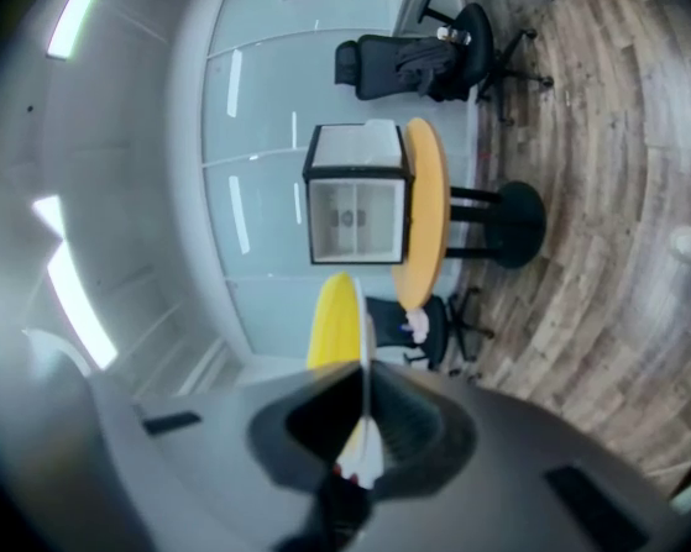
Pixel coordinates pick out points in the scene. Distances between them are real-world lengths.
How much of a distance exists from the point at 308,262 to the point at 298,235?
0.251 meters

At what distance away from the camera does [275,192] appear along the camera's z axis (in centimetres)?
139.5

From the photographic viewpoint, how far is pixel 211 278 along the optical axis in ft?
5.870

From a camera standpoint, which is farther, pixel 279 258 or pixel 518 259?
pixel 279 258

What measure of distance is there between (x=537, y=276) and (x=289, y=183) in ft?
5.805

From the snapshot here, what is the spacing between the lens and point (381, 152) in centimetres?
67.1

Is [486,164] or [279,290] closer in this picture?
[486,164]

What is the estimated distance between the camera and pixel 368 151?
2.353ft

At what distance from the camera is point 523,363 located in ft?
2.519

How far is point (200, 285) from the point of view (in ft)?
6.040

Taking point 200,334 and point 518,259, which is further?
point 200,334

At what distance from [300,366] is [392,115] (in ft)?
8.540

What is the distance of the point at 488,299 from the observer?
1145 mm

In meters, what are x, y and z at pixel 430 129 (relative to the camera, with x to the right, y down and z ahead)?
(0.277, -0.499, 0.490)

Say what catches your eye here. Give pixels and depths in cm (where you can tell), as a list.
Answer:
- corn [334,317]: 15.3 cm
- plate [362,330]

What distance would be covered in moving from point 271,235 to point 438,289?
159.0cm

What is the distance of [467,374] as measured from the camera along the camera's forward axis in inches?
53.21

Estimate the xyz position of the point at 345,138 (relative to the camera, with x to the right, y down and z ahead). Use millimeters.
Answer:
(-12, -653, 771)
